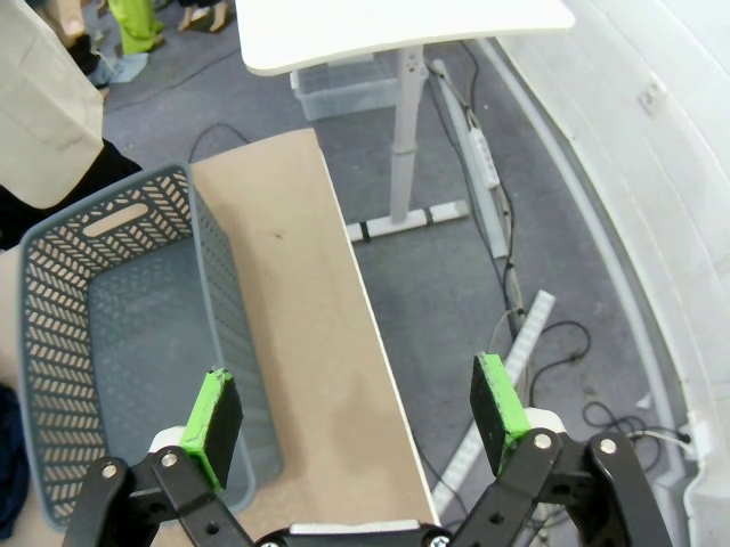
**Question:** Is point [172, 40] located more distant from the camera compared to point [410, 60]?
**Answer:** yes

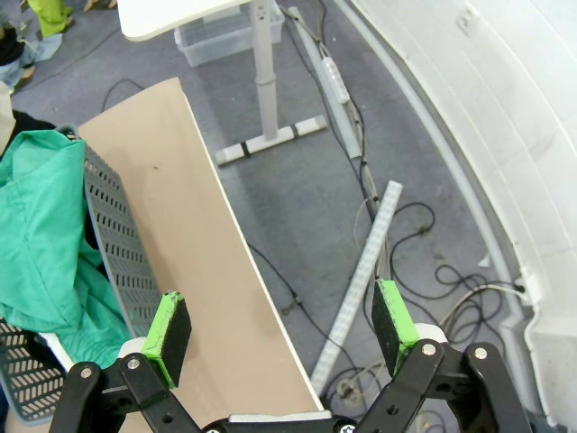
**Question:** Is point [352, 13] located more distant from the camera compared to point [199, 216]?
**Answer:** yes

